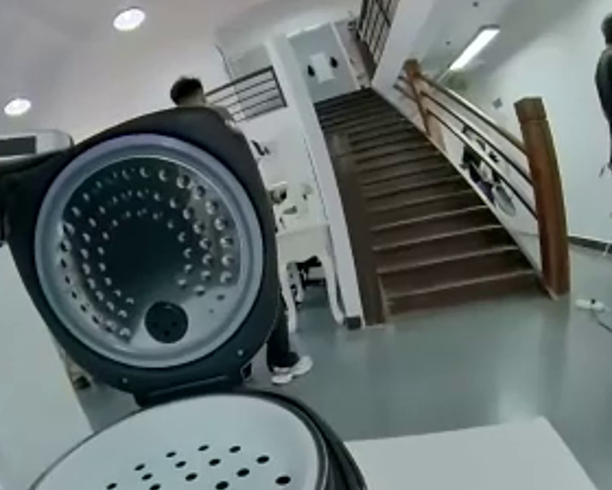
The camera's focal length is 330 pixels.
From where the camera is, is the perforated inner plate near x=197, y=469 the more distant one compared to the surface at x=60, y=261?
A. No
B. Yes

A

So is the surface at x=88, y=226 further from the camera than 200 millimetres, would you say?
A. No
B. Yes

B

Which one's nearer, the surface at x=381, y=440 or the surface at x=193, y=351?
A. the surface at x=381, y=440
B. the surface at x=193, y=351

B

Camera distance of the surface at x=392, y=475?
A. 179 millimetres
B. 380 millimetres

B

